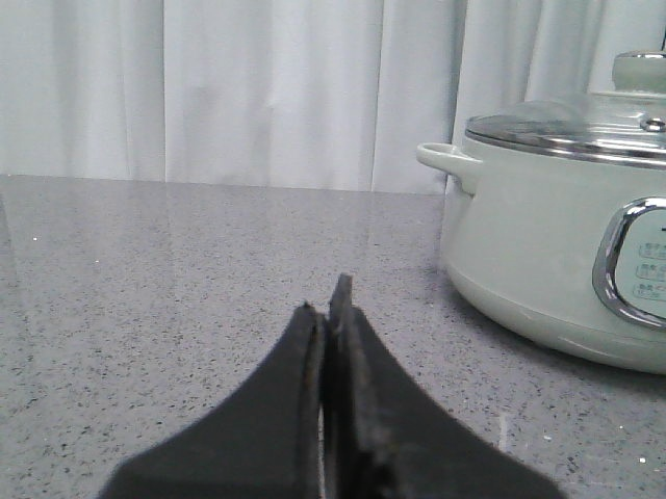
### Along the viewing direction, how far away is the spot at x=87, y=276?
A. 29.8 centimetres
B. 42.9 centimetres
B

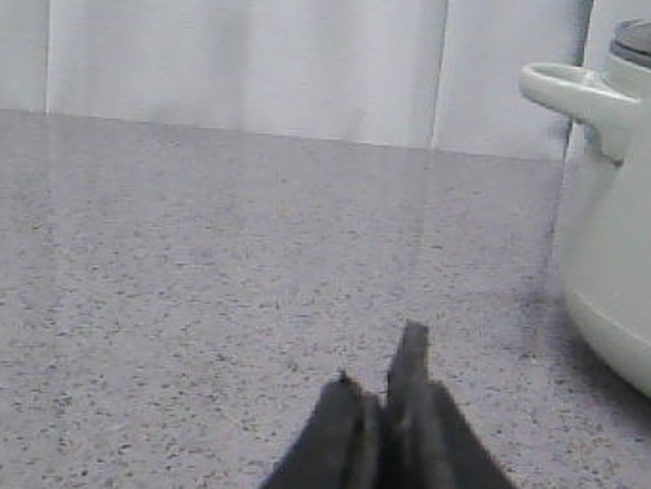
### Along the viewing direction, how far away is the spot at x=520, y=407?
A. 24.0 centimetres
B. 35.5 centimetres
B

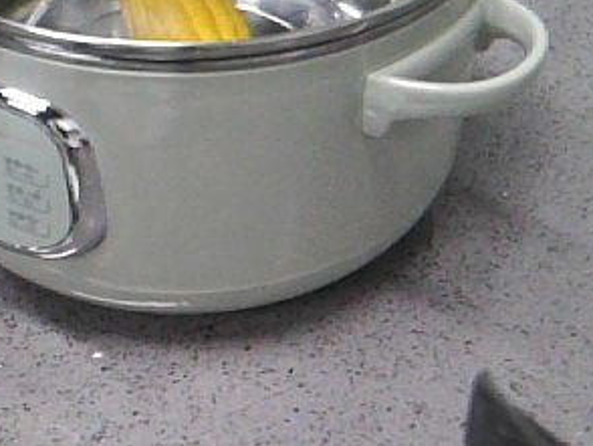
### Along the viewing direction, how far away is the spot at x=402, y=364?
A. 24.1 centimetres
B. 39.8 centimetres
B

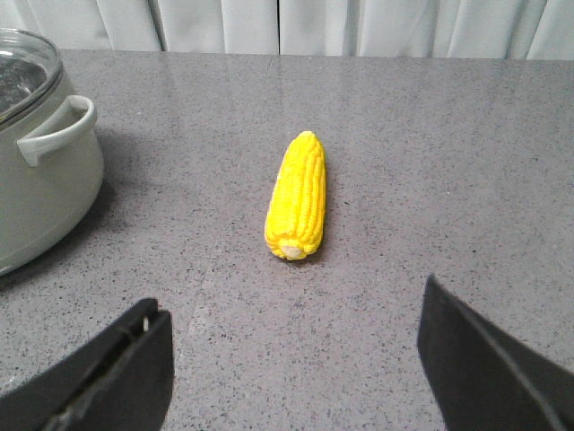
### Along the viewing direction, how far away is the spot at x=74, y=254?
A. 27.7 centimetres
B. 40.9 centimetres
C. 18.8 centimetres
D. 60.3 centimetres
B

